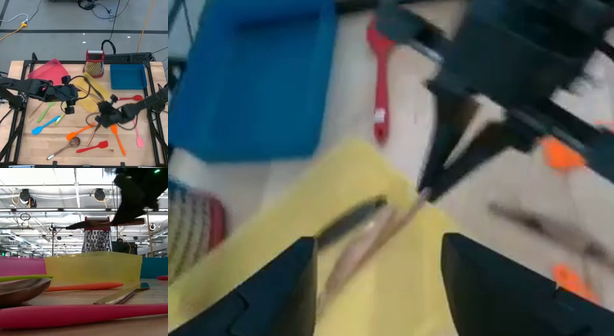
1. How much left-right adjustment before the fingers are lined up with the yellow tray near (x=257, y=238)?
Left: 0.093 m
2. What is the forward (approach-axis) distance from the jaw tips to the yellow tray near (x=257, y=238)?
0.290 m
